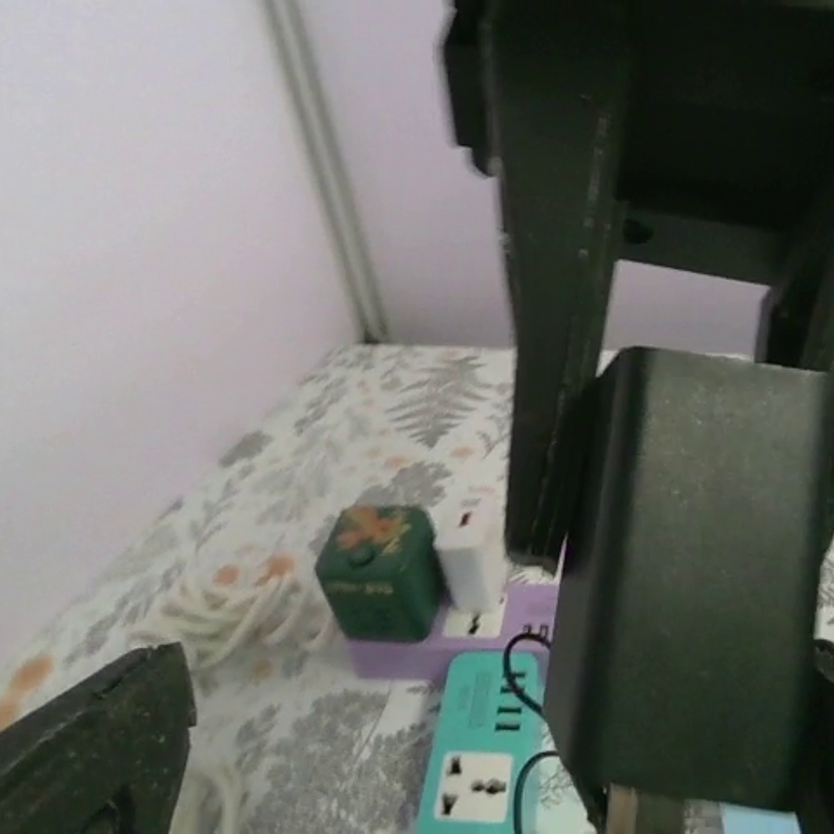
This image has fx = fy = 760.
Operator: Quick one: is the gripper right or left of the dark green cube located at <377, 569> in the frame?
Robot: Right
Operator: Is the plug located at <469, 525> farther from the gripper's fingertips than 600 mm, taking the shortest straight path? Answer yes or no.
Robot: No
